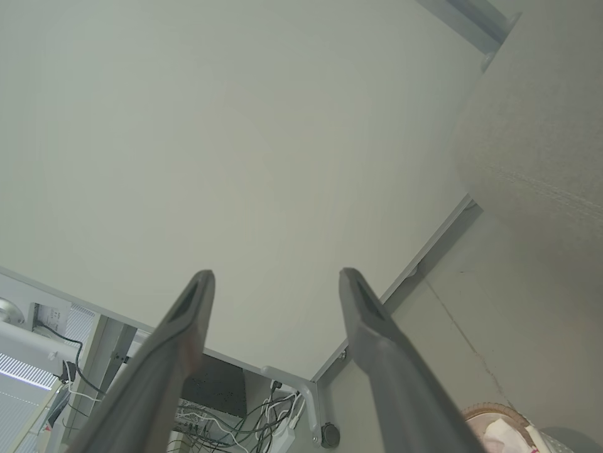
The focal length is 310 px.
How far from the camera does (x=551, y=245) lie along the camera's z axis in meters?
0.298

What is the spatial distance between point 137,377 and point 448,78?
2.475 ft

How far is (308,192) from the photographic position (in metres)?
0.723

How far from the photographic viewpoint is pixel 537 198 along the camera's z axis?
0.285 metres

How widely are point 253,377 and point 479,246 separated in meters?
1.443

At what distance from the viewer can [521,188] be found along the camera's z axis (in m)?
0.303

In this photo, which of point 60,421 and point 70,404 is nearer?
point 70,404

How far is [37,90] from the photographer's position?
0.583m

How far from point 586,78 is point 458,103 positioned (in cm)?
45.6

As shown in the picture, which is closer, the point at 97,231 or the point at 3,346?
the point at 97,231

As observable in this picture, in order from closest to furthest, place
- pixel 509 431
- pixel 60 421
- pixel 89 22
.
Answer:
pixel 509 431, pixel 89 22, pixel 60 421

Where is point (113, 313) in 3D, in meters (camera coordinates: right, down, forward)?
(-0.527, 0.242, 0.803)

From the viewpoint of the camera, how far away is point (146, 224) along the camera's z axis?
28.19 inches

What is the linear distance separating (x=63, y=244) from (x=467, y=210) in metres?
1.037

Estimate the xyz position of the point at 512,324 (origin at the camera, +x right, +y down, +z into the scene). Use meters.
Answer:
(0.393, 0.184, 0.588)

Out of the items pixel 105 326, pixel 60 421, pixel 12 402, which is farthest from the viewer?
pixel 12 402

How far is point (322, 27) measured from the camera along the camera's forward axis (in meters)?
0.606

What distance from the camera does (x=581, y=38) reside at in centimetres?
27.4

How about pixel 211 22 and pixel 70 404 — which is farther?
pixel 70 404

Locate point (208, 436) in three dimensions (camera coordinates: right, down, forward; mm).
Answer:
(-470, 1067, 1438)

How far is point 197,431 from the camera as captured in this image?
1.443 m

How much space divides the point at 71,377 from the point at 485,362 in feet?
4.424

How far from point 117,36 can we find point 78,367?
98.1 cm
